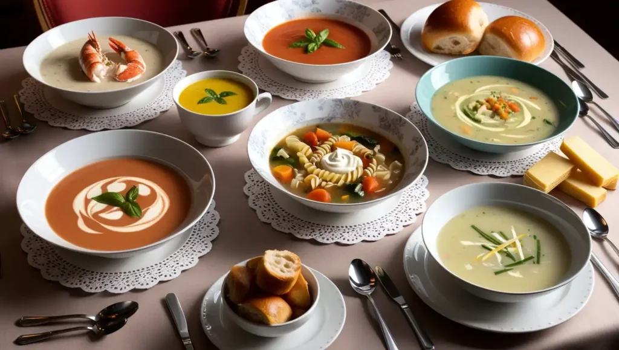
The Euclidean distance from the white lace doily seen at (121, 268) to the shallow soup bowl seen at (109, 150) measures 0.182 m.
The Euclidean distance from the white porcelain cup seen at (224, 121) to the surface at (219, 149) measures 0.060 m.
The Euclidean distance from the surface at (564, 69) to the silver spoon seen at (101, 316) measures 0.808 m.
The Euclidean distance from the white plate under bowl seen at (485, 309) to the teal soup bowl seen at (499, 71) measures 0.474 m.
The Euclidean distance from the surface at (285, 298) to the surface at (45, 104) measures 0.533 m.
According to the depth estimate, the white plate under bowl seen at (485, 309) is 1.003 m from the camera.
